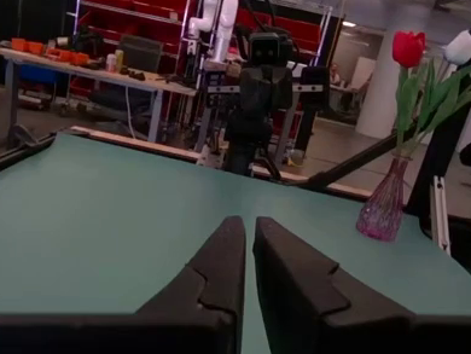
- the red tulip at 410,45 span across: 4 cm
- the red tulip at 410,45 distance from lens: 56 cm
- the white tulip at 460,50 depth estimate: 57 cm
